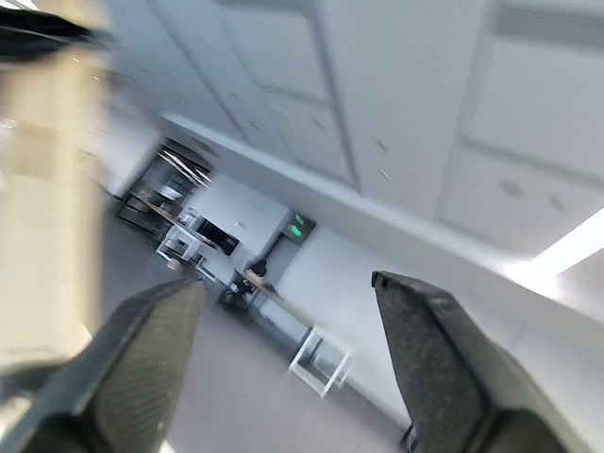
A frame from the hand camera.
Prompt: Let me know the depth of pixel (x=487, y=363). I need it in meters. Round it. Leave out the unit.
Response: 0.06

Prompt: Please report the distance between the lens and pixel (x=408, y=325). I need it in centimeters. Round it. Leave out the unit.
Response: 8

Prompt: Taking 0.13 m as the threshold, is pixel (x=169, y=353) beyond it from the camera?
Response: no

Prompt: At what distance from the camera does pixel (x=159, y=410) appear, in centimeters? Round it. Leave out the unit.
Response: 7

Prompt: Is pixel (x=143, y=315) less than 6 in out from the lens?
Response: yes

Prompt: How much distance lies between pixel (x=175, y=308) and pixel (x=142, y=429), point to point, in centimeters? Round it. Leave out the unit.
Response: 3

